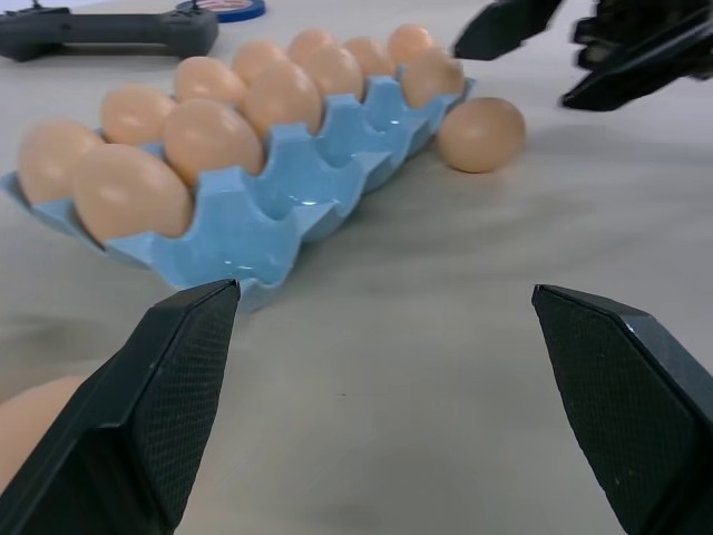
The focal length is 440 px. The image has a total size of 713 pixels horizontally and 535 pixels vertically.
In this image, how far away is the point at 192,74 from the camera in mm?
230

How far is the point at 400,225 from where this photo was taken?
218 millimetres

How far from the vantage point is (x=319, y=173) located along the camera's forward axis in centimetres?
20.6

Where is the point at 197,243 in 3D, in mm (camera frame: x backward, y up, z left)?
(-170, 10, 61)

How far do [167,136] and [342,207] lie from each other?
0.266 feet

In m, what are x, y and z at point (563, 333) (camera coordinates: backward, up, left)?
(-0.090, -0.013, -0.043)

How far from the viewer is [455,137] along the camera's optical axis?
0.24 metres

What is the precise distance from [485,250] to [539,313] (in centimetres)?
10.2

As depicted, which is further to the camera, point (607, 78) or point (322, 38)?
point (322, 38)

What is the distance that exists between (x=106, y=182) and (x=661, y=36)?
0.23 m

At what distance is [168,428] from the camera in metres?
0.07

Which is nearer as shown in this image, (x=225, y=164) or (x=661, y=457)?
(x=661, y=457)

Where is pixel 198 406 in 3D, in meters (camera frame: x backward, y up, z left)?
(-0.076, -0.024, 0.027)

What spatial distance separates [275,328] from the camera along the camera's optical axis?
0.17m

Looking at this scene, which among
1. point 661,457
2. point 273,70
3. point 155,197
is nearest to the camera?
point 661,457

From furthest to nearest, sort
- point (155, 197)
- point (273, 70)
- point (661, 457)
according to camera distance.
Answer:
point (273, 70) > point (155, 197) > point (661, 457)

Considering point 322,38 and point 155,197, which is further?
point 322,38

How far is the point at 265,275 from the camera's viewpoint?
17.4cm

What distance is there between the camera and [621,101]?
0.19 m

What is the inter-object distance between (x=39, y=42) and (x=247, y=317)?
0.45m

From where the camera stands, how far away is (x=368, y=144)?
23.3 cm

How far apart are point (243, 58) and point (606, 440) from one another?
25.9 cm
